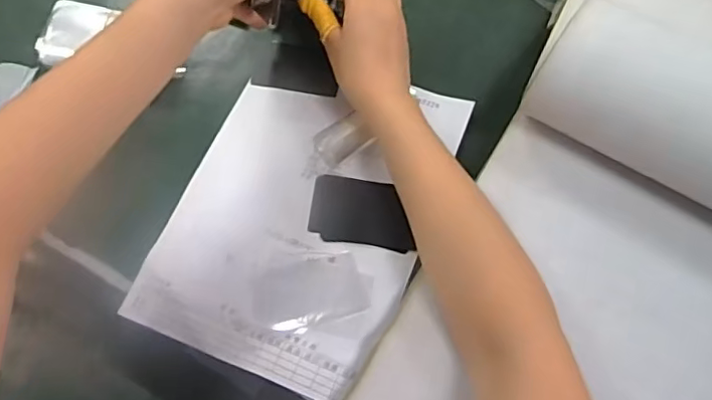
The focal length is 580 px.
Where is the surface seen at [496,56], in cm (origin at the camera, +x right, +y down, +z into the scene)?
(13.7, -14.0, 56.2)

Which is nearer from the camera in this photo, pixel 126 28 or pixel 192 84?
pixel 126 28

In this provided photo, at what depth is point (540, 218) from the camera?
455mm

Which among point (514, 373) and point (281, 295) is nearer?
point (514, 373)

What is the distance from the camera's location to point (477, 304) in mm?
373

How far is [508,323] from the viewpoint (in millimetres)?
355

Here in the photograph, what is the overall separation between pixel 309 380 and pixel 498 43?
36.2 cm

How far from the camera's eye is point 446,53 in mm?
572

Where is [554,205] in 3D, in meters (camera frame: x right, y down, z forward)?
(0.157, 0.004, 0.457)

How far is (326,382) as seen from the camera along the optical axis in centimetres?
44.9

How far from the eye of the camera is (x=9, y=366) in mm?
1226

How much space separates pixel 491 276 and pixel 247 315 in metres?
0.20

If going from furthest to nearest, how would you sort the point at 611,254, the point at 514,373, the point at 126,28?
the point at 611,254, the point at 126,28, the point at 514,373

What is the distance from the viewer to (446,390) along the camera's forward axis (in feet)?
1.30

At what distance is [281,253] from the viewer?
48.9cm

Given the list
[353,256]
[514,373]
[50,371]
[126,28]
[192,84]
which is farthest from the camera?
[50,371]

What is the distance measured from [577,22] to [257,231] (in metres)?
0.30

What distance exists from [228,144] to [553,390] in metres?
0.34

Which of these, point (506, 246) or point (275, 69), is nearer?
point (506, 246)

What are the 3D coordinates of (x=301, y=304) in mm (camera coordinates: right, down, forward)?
(-45, 85, 471)

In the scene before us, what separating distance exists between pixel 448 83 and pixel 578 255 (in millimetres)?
212

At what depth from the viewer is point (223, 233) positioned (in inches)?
19.40

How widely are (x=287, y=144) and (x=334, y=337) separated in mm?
179
